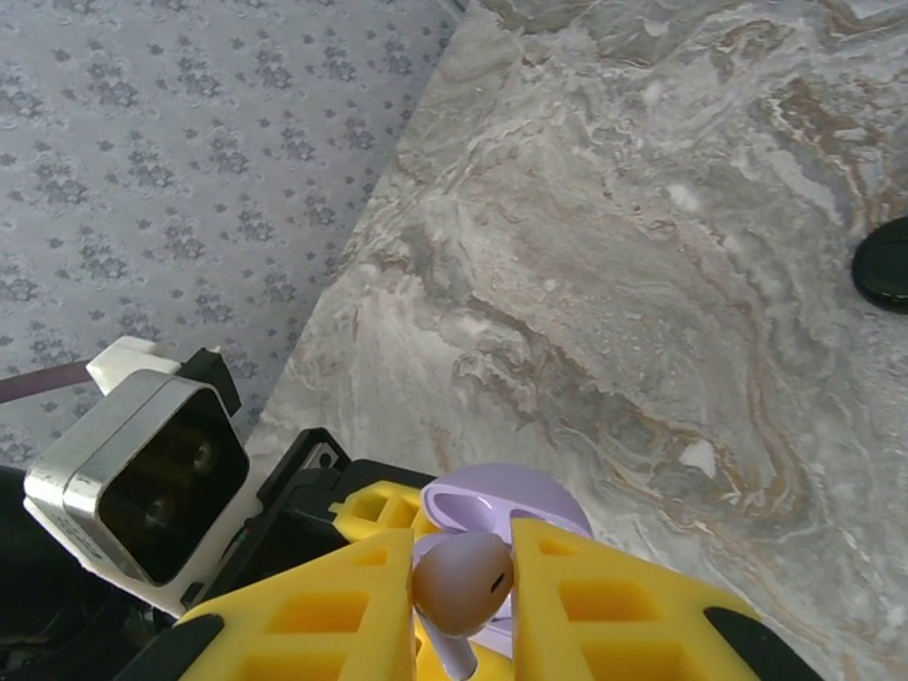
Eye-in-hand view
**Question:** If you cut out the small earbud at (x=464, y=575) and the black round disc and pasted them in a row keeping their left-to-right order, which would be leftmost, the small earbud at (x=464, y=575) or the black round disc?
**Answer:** The small earbud.

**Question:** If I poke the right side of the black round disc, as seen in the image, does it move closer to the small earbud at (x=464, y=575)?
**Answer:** Yes.

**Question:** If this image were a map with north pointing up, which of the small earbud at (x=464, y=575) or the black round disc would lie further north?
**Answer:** The black round disc.

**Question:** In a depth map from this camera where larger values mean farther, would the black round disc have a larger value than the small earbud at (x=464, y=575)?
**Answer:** Yes.

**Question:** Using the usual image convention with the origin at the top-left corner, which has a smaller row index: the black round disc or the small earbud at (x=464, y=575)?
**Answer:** The black round disc.

